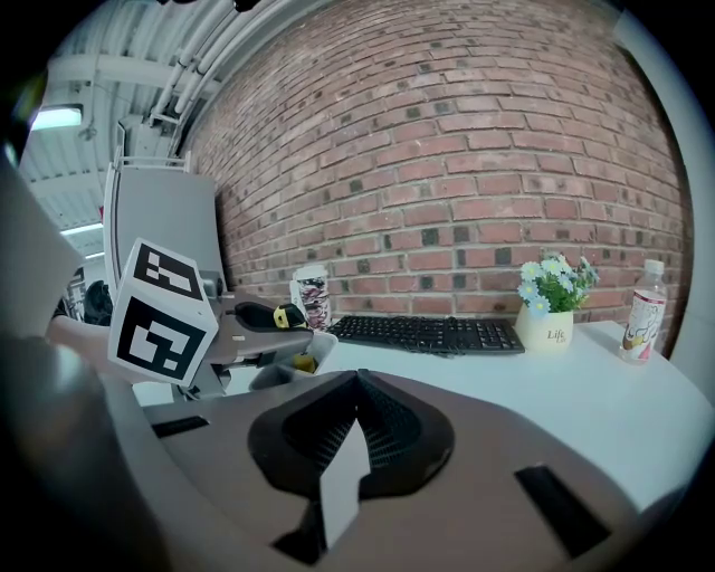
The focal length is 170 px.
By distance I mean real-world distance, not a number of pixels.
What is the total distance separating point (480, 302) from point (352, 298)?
0.358 meters

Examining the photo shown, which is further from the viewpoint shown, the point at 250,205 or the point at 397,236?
the point at 250,205

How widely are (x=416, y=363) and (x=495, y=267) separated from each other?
292 millimetres

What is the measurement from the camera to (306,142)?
450 millimetres

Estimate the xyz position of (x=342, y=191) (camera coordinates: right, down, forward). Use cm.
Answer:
(-4.6, -27.6, 44.8)

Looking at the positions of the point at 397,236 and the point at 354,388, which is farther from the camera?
the point at 397,236

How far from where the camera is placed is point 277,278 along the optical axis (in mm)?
648

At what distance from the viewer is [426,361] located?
285 mm

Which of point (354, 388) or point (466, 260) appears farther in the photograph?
point (466, 260)

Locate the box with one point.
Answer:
(294, 378)

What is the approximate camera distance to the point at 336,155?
0.425 m

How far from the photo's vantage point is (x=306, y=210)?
51.6 centimetres

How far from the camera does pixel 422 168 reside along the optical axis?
13.68 inches

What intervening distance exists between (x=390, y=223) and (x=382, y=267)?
11.7 cm

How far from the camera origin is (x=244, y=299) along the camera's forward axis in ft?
0.581

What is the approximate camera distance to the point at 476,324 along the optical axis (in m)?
0.318

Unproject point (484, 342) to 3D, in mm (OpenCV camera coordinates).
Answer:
(229, 100, 258)

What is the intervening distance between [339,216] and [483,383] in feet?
1.671
